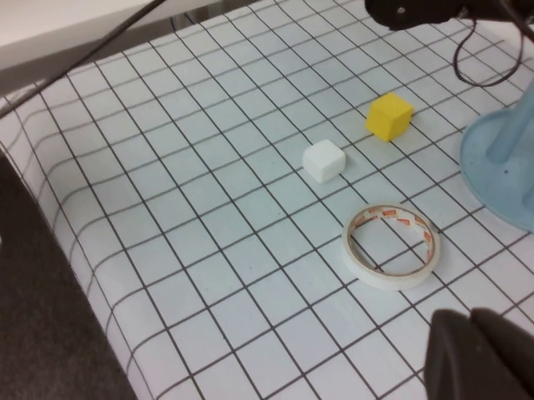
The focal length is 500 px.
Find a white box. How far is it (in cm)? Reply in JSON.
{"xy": [323, 158], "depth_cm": 53.0}
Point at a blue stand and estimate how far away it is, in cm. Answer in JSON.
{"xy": [497, 143], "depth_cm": 54.7}
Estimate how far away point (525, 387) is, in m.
0.086
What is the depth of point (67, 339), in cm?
120.8
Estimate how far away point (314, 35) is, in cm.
71.1
